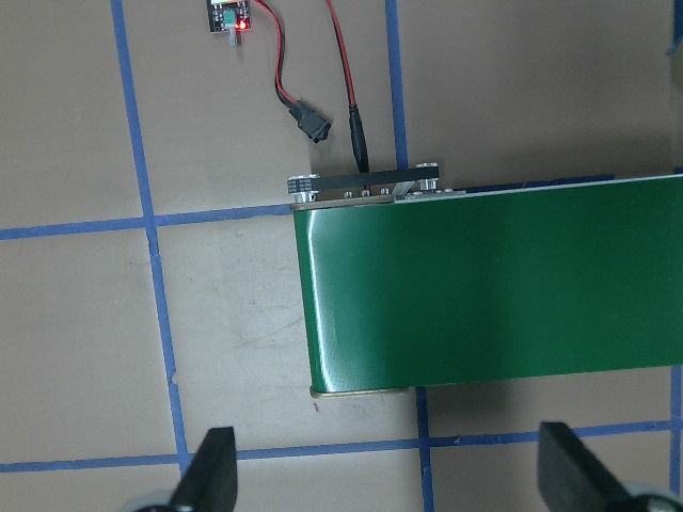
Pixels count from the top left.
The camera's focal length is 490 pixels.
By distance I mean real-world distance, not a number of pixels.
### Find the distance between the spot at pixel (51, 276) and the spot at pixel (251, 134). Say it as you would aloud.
twenty-four centimetres

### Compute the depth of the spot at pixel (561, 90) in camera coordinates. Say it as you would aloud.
forty-three centimetres

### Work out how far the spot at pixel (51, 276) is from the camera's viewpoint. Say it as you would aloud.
forty-seven centimetres

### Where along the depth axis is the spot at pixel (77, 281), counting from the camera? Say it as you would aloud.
forty-seven centimetres

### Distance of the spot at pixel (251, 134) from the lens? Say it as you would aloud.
forty-five centimetres

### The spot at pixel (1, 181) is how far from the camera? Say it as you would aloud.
forty-six centimetres

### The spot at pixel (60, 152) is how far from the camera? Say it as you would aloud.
forty-five centimetres

